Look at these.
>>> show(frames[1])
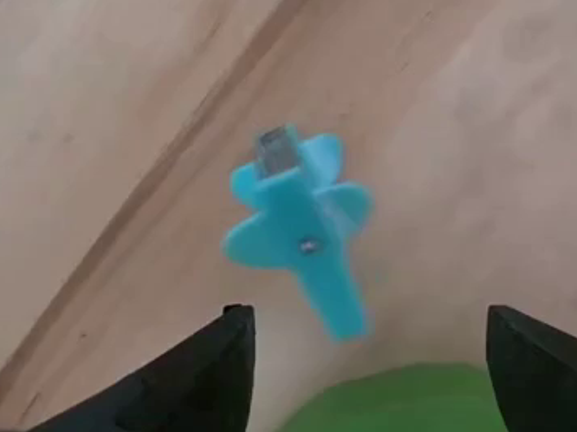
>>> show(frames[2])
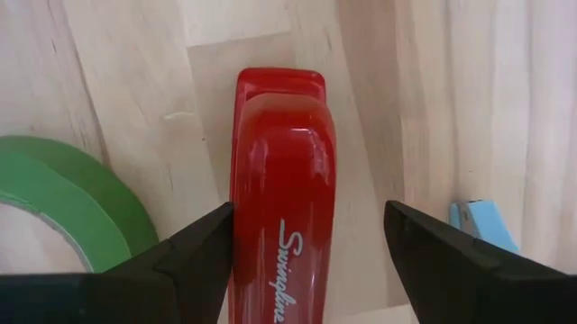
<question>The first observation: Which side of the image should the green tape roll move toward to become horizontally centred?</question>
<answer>left</answer>
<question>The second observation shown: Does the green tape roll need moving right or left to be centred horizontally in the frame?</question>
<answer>right</answer>
